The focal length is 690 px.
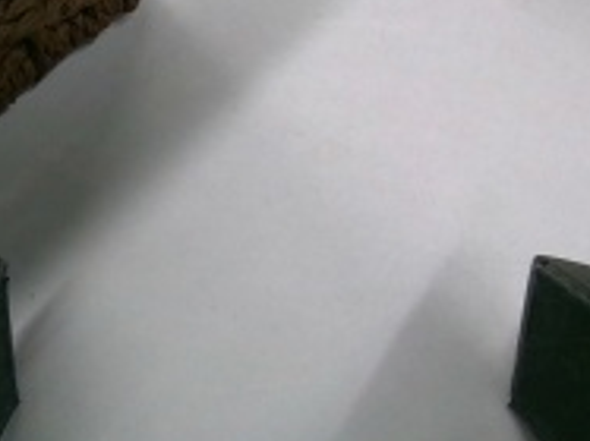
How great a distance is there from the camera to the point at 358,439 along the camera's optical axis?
99 mm

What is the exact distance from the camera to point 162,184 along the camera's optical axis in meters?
0.12

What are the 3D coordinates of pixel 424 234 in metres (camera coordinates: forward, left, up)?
(0.119, -0.021, -0.003)

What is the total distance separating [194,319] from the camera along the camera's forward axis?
0.11m

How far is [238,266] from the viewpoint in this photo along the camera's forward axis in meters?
0.11

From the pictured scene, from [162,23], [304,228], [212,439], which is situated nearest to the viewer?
[212,439]

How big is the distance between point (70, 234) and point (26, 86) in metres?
0.03

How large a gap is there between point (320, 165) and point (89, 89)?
0.150ft

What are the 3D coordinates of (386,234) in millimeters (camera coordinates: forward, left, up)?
(118, -15, -3)

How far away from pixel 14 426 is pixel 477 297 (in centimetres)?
7.4

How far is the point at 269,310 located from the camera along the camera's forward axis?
108 millimetres

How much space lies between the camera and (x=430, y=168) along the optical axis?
0.415 feet

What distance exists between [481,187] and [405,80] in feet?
0.09

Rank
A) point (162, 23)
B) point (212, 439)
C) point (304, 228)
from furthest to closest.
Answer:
point (162, 23)
point (304, 228)
point (212, 439)

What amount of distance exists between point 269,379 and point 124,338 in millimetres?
23

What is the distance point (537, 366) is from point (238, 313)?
0.04 m

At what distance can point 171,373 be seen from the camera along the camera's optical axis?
3.96 inches

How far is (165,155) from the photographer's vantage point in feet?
0.40

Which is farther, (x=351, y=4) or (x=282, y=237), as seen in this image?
(x=351, y=4)

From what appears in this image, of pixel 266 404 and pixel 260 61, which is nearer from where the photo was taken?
pixel 266 404

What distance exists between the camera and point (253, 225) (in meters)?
0.12

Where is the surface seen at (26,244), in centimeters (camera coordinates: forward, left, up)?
(10.9, 4.5, -0.4)
